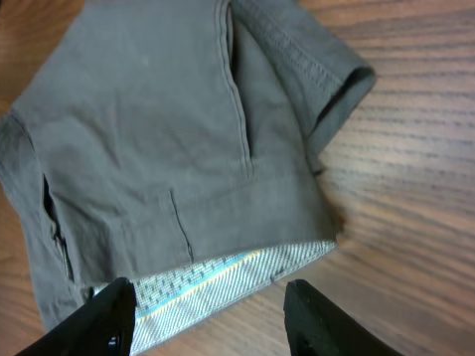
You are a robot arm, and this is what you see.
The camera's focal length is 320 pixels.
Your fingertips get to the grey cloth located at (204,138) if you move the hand 0.00 meters left, 0.01 meters up and 0.13 meters forward.
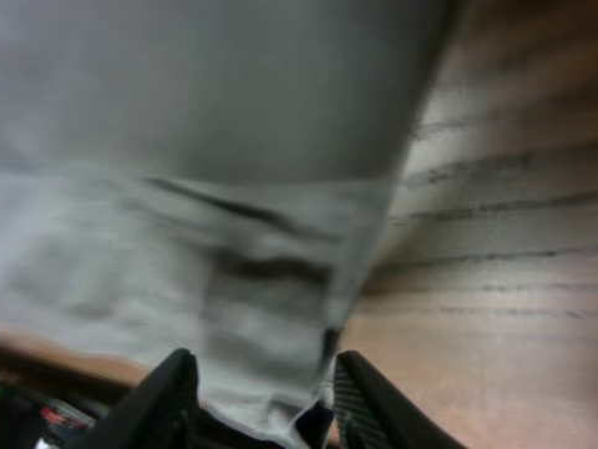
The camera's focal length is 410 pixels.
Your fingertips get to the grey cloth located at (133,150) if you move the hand 0.03 meters left, 0.05 meters up and 0.01 meters forward.
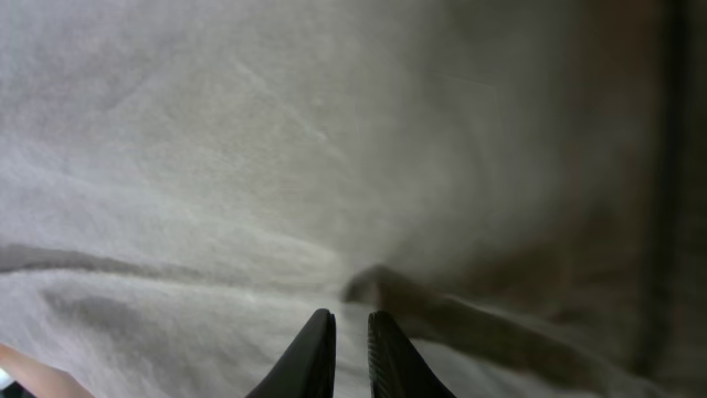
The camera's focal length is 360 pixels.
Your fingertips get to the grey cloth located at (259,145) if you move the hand 0.03 meters left, 0.04 meters up and 0.03 meters forward.
